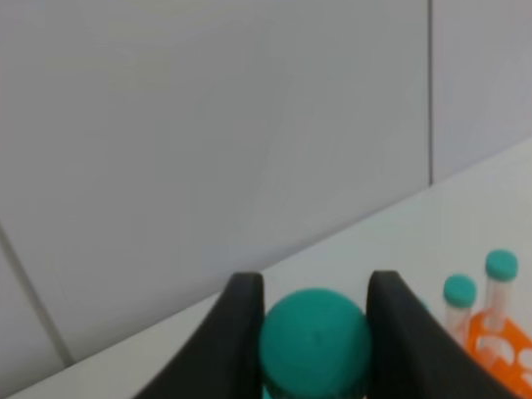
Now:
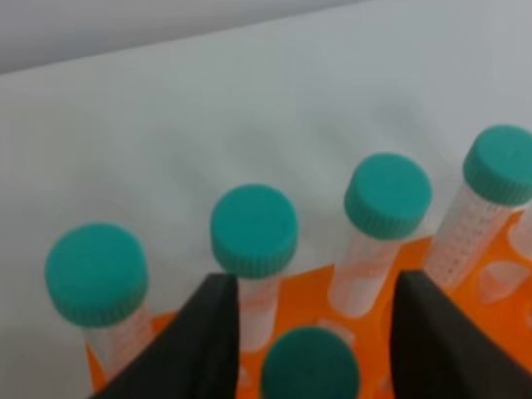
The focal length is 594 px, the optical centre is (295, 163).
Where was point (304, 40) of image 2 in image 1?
[328, 240]
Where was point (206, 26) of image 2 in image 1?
[270, 245]
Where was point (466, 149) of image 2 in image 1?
[436, 285]
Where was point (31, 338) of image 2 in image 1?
out of view
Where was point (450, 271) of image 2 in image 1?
hidden
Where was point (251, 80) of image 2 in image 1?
[302, 272]
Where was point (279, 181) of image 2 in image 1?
hidden
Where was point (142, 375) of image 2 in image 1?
on the gripper
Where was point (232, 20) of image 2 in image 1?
[284, 237]
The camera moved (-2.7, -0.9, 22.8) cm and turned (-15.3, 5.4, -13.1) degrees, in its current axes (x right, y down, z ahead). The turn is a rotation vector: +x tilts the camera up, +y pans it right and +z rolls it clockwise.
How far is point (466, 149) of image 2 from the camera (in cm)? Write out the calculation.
Same point in image 1: (436, 285)
Lens distortion: small
Corrected for the turn = (436, 285) rotated by (15.3, -5.4, 13.1) degrees = (363, 147)
Shift in x = 363 - 466 = -103 px
Pixels from centre = 363 - 295 = 68 px
Depth = (focal length * move right - pixels from centre * move ahead) / shift = (594 * (-2.7) - 68 * 22.8) / (-103) = (-1603.8 - 1550.4) / (-103) = -3154.2 / (-103) = 30.6 cm
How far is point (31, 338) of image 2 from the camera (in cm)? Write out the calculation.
Same point in image 1: out of view, so can't triangulate
Estimated depth ≈ 23.4 cm
